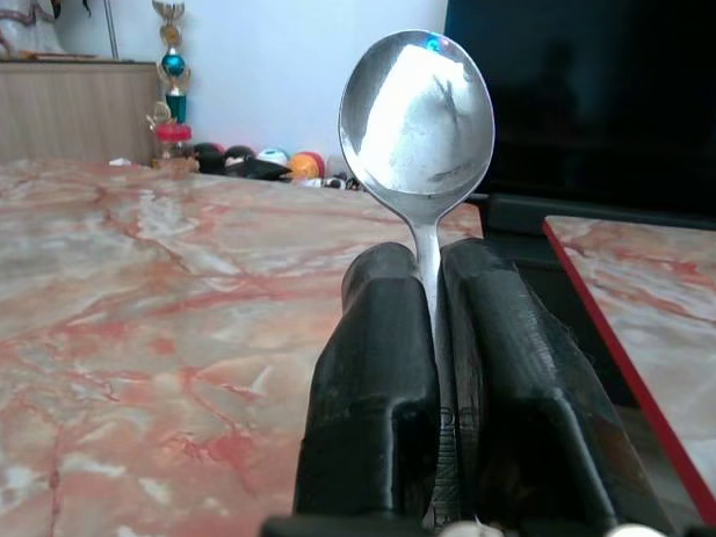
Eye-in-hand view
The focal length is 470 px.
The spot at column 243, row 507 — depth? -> around 24.8 cm
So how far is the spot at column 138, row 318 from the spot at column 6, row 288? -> around 15.1 cm
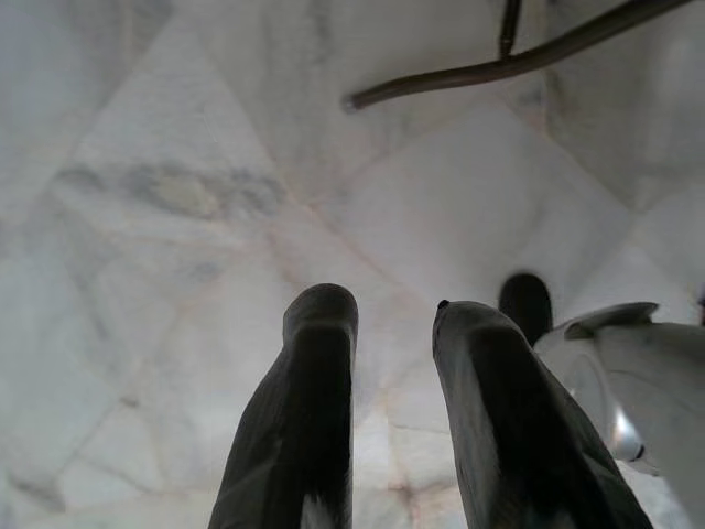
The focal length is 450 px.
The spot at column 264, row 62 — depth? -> around 67.1 cm
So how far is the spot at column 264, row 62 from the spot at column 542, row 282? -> around 52.0 cm
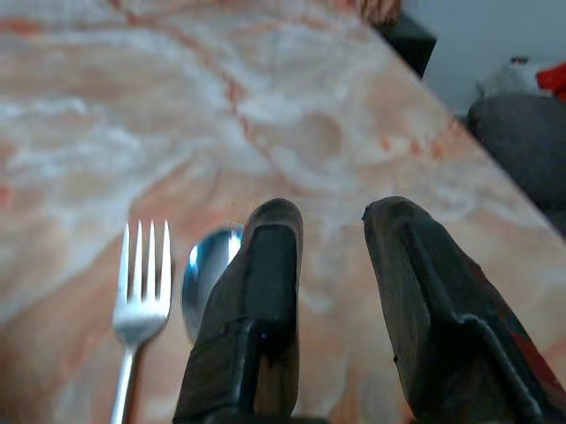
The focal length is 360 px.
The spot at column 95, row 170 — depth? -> around 22.1 cm
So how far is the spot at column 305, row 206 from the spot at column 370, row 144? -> around 9.2 cm
